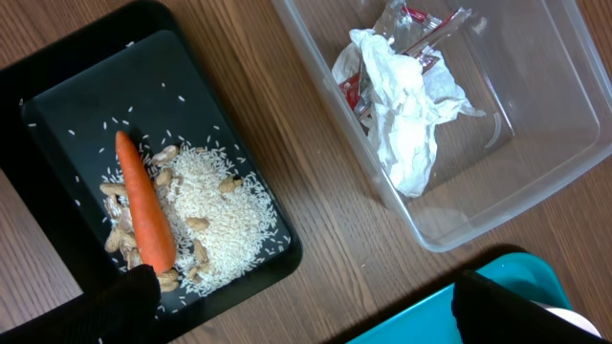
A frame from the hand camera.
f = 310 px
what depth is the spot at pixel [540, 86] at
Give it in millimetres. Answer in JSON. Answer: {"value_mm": 276}
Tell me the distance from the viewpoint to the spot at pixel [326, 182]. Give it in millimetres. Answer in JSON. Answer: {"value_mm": 317}
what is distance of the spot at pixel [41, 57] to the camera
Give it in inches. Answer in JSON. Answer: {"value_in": 10.2}
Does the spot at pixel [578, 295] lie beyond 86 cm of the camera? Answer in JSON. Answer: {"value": false}
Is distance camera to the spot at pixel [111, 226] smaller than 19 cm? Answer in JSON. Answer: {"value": false}
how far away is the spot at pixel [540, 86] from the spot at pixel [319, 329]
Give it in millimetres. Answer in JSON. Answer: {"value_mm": 316}
